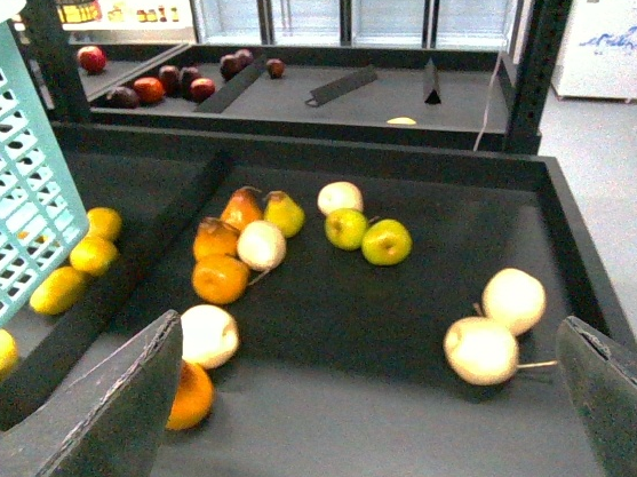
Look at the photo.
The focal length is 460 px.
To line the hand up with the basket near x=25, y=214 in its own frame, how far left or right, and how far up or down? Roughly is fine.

0.27 m to the left, then 0.11 m down

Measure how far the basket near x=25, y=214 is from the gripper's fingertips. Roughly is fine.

Around 0.39 m

